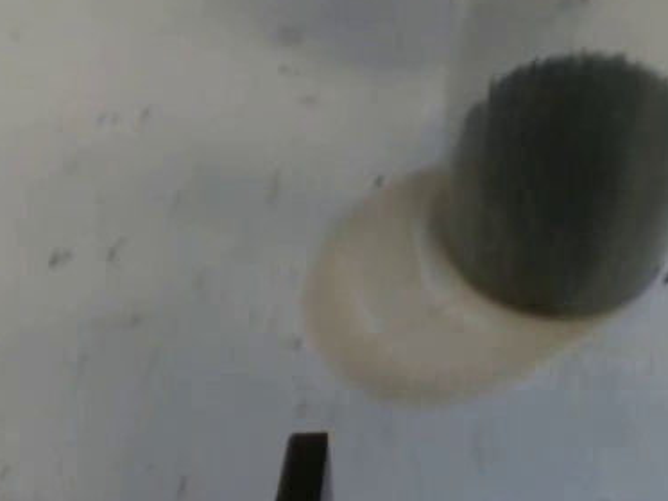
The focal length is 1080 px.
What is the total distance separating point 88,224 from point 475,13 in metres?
0.149

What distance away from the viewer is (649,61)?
0.666 feet

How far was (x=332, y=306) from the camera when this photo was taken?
0.299 meters

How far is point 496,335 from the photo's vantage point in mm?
291

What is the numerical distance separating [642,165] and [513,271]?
56mm

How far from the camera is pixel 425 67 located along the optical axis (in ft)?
1.105

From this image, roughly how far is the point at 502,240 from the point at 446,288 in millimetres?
31

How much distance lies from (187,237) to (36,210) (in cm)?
4.7

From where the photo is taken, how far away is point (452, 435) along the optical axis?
279 millimetres

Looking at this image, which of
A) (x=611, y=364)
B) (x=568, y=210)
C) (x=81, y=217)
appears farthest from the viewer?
(x=81, y=217)

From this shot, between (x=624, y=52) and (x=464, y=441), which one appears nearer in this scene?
(x=624, y=52)

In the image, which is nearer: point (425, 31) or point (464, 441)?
point (464, 441)

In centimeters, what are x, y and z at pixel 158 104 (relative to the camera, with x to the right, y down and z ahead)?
(-5.4, -4.5, 33.9)

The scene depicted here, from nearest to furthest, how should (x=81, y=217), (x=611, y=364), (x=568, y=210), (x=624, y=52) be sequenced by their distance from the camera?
1. (x=624, y=52)
2. (x=568, y=210)
3. (x=611, y=364)
4. (x=81, y=217)

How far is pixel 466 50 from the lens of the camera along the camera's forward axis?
0.754ft

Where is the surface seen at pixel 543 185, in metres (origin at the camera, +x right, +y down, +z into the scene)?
(0.048, -0.015, 0.245)

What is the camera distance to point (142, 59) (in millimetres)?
347

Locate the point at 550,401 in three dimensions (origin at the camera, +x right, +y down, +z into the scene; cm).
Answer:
(5.7, 4.0, 28.1)

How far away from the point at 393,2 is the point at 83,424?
0.164 metres

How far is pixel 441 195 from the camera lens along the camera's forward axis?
1.030 feet

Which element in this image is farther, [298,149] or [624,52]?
[298,149]

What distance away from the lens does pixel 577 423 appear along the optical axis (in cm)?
27.8

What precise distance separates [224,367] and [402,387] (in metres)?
0.048
